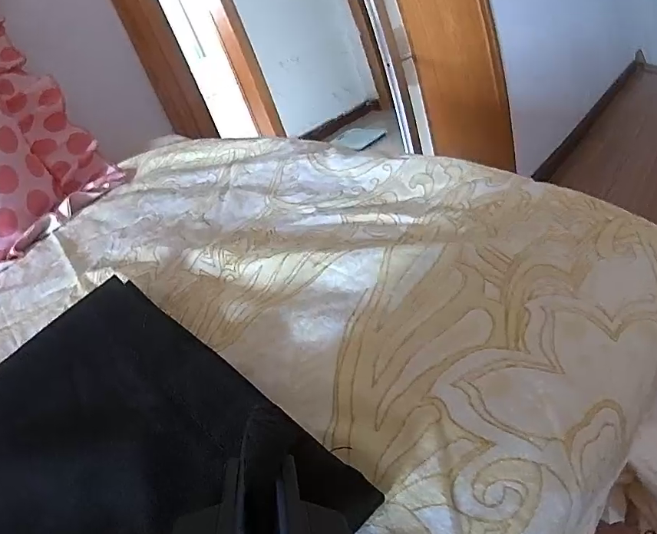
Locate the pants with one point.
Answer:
(49, 469)

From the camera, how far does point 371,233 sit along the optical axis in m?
0.22

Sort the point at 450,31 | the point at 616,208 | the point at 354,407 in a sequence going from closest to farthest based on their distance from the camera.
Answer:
the point at 354,407
the point at 616,208
the point at 450,31

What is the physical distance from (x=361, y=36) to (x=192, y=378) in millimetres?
2885

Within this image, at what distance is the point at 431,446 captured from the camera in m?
0.12

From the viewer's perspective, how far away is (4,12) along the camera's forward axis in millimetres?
420

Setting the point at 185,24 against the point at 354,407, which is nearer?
the point at 354,407

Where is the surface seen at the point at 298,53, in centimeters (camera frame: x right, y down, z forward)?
(-12.7, -121.2, 247.7)

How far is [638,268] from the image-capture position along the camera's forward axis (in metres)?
0.16

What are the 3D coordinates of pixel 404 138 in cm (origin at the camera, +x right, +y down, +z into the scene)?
(26.3, -43.9, 155.6)

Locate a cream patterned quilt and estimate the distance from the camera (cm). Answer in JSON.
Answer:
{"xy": [456, 315], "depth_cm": 16.2}

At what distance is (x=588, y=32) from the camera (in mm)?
1906

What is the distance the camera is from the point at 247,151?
1.130ft

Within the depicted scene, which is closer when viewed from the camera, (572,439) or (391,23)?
(572,439)

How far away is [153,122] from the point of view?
0.63m

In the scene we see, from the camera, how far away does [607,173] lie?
170.3 cm

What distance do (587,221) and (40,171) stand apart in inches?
17.61

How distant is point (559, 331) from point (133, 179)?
366 millimetres

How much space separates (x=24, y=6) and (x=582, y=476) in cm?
67.6
